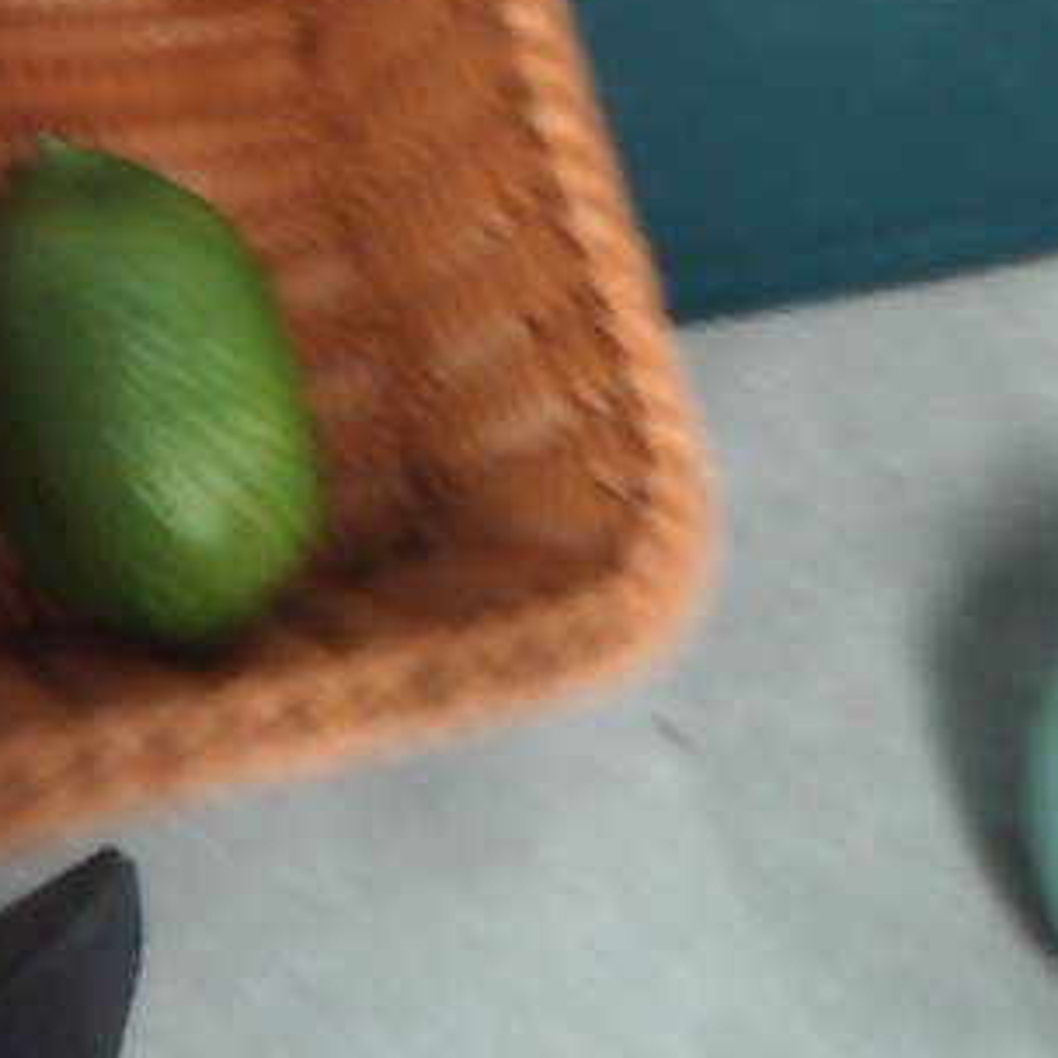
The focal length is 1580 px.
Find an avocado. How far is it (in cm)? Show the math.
Pixel: (133, 391)
Endpoints: (47, 141), (216, 647)
Span in pixels = √((216 − 47)² + (647 − 141)²) = 533 px
Actual span ≈ 8.9 cm
Distance = focal length × actual span ÷ span in pixels = 1580 × 8.9 ÷ 533 = 26.4 cm
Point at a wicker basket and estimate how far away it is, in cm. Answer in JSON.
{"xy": [523, 328], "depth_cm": 29.2}
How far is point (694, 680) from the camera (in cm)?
33.1
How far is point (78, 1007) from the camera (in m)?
0.110
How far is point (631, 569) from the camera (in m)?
0.265
